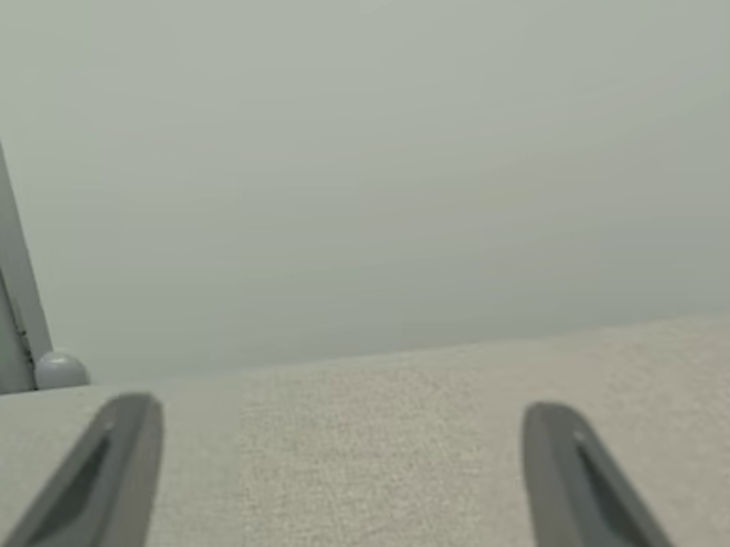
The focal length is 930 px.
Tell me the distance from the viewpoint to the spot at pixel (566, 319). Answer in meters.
The depth is 0.754 m.
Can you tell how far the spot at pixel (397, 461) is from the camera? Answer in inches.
Around 13.8 in.
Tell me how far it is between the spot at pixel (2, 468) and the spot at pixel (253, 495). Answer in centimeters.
About 11.0 cm.
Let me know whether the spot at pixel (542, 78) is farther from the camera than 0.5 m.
Yes.
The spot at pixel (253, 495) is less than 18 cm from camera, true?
No.
